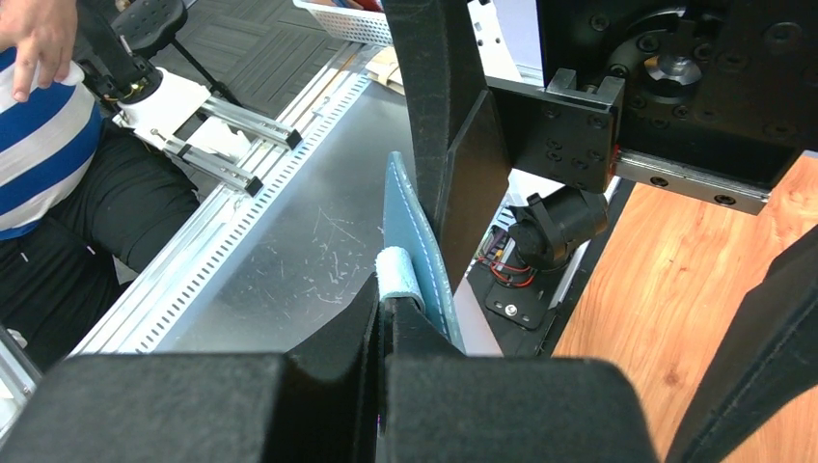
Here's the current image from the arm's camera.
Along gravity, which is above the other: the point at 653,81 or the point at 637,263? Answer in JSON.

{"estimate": "point at 653,81"}

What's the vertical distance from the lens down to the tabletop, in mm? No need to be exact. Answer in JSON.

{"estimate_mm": 507}

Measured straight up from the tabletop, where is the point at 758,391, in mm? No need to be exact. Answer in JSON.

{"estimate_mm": 391}

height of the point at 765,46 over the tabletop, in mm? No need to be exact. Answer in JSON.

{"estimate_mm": 439}

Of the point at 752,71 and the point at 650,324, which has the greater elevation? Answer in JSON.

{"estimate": "point at 752,71"}

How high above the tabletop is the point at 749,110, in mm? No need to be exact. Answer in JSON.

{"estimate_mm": 422}

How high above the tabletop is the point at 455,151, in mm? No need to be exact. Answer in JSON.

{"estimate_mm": 406}

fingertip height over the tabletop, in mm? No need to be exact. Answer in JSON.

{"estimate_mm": 373}

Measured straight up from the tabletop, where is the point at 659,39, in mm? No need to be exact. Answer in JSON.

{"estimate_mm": 425}

